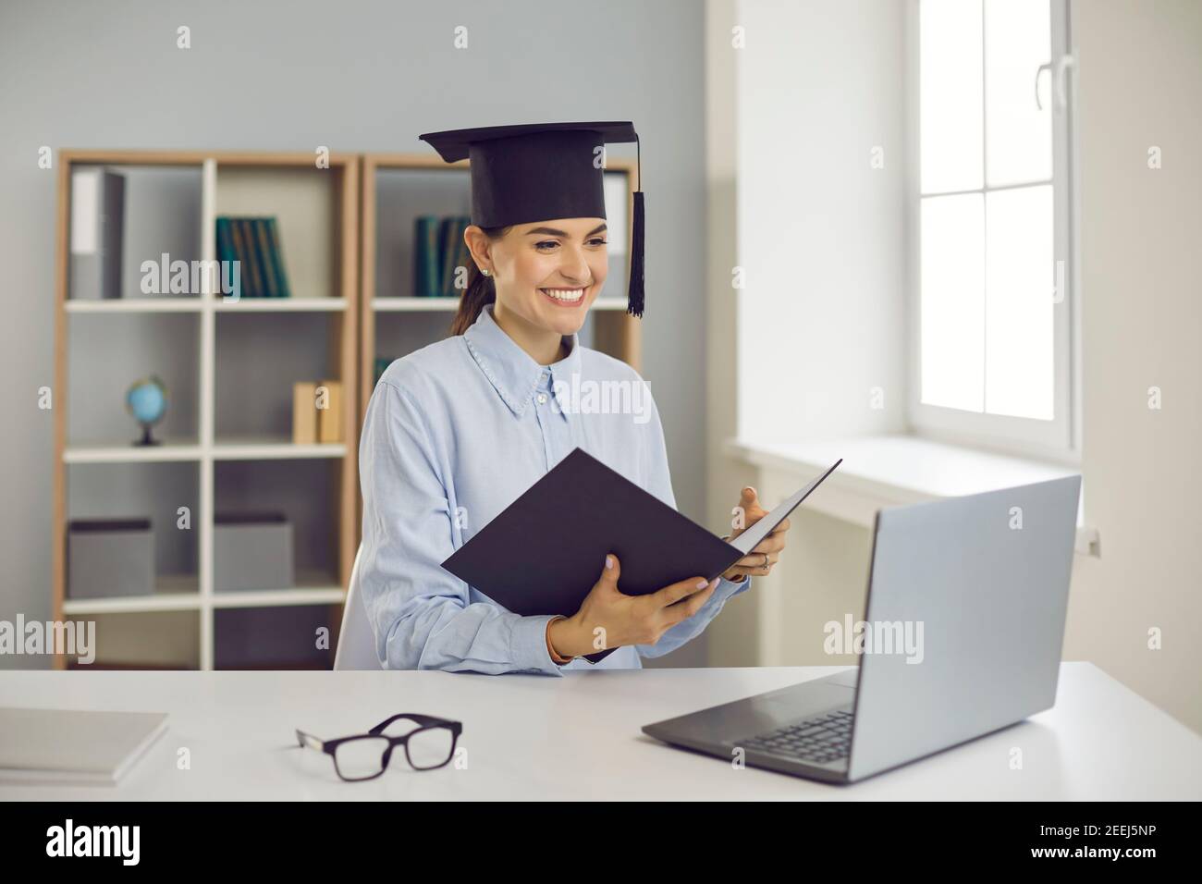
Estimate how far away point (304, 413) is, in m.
3.254
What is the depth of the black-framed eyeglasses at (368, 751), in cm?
109.4
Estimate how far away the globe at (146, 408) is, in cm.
323.6
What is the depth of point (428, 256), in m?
3.322
